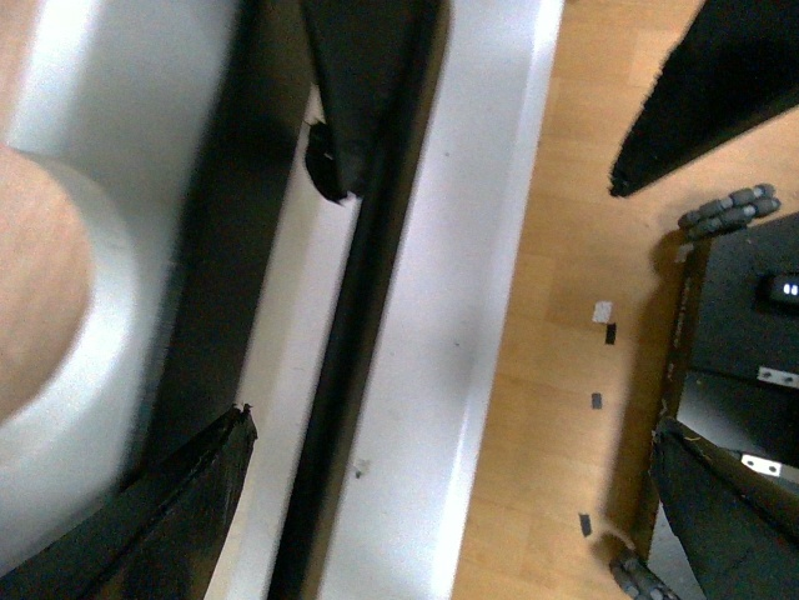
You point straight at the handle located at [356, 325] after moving 1.6 centimetres to the left and 2.5 centimetres up.
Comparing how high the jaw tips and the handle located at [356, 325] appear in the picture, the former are lower.
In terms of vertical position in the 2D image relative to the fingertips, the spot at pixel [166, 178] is further up.
